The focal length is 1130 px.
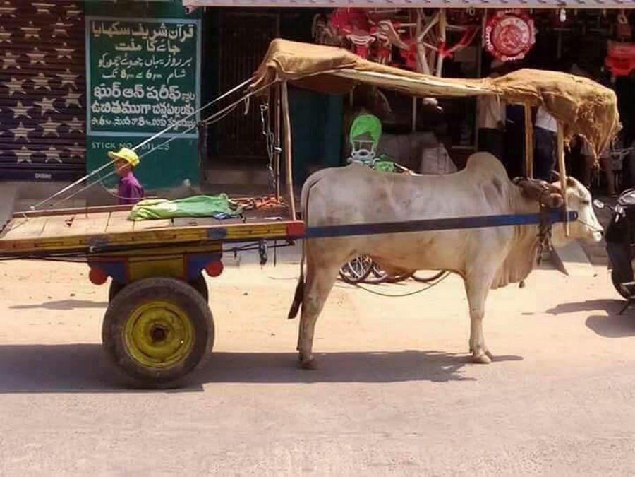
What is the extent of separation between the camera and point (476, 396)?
7469mm

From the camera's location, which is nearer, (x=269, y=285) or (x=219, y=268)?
(x=219, y=268)

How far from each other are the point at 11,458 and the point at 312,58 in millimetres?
3156

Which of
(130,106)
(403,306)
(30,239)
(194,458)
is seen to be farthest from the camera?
(130,106)

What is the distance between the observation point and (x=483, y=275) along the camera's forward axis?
8188 millimetres

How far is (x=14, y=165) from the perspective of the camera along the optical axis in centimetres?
1470

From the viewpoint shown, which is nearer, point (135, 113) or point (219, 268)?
point (219, 268)

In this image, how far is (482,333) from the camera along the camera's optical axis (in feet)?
29.6

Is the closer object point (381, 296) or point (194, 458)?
point (194, 458)

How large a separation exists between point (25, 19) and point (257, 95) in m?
7.06

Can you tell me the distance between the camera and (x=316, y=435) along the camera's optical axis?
657 cm

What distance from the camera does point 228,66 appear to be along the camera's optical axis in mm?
15758

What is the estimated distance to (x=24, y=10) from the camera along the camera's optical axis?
14398 millimetres

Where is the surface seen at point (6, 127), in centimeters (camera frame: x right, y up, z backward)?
(-402, 143, -1466)

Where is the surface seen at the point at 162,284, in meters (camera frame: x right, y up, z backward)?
(-1.01, -0.30, -7.42)

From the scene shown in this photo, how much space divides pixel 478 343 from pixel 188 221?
91.9 inches

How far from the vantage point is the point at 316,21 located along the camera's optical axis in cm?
1411

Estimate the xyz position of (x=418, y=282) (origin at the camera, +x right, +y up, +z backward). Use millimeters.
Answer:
(1008, -436, -11289)

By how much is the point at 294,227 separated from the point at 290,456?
69.3 inches

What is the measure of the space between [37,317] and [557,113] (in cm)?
476

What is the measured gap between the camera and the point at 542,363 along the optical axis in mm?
8484

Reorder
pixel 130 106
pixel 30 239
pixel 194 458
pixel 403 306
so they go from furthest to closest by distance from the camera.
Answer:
pixel 130 106 > pixel 403 306 > pixel 30 239 > pixel 194 458

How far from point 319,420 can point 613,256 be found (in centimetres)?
442
